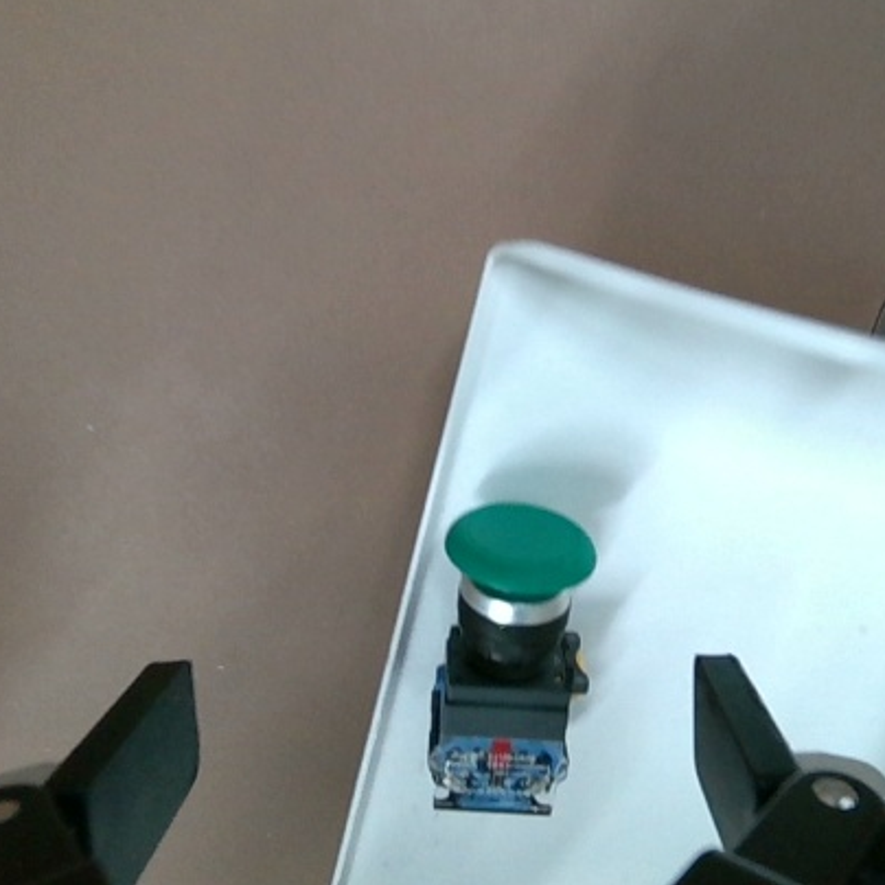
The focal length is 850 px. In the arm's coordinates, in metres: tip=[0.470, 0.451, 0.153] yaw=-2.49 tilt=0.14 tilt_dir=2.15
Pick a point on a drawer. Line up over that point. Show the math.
Drawer: pixel (802, 472)
Going straight down, the gripper lands at: (455, 569)
Offset right in the picture ~ 0.094 m
Offset up in the picture ~ 0.010 m
Picture right, in the arm's axes = (cos(yaw), sin(yaw)) = (cos(-2.49), sin(-2.49)) = (-0.795, -0.606)
Picture up, in the arm's axes = (-sin(yaw), cos(yaw)) = (0.606, -0.795)
Move = offset right * picture right + offset up * picture up = 0.094 * (-0.795, -0.606) + 0.010 * (0.606, -0.795) = (-0.069, -0.065) m
Goal = tip + move = (0.470, 0.451) + (-0.069, -0.065) = (0.401, 0.386) m
Distance to move = sqrt((-0.069)**2 + (-0.065)**2) = 0.095 m
Already lined up (within 0.02 m)? 0.095 >= 0.02, so no
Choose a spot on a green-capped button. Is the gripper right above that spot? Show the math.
Green-capped button: pixel (518, 651)
Going straight down, the gripper lands at: (455, 569)
Offset right in the picture ~ 0.015 m
Offset up in the picture ~ -0.017 m
Picture right, in the arm's axes = (cos(yaw), sin(yaw)) = (cos(-2.49), sin(-2.49)) = (-0.795, -0.606)
Picture up, in the arm's axes = (-sin(yaw), cos(yaw)) = (0.606, -0.795)
Move = offset right * picture right + offset up * picture up = 0.015 * (-0.795, -0.606) + (-0.017) * (0.606, -0.795) = (-0.022, 0.004) m
Goal = tip + move = (0.470, 0.451) + (-0.022, 0.004) = (0.448, 0.455) m
Distance to move = sqrt((-0.022)**2 + 0.004**2) = 0.022 m
Lined up (within 0.02 m)? 0.022 >= 0.02, so no
